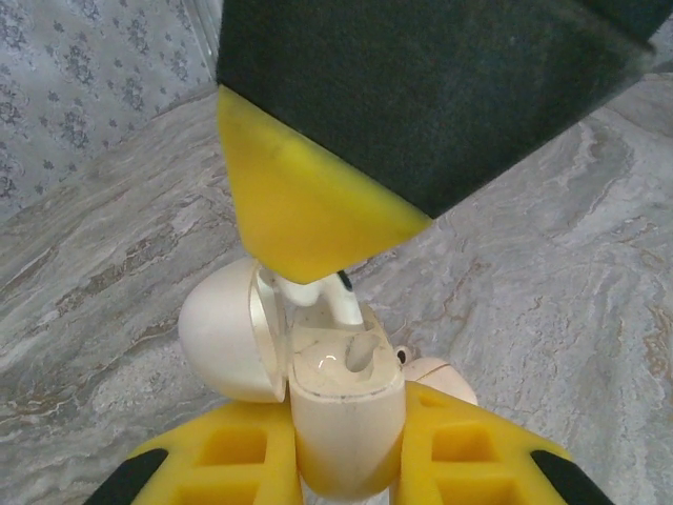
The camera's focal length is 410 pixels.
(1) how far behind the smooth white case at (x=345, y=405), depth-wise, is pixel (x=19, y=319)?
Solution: 10.9 in.
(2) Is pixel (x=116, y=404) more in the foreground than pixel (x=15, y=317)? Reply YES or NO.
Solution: YES.
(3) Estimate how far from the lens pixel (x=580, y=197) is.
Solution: 13.4 in.
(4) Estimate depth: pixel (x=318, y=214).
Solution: 2.4 in.
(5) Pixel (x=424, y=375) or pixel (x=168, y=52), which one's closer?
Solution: Pixel (x=424, y=375).
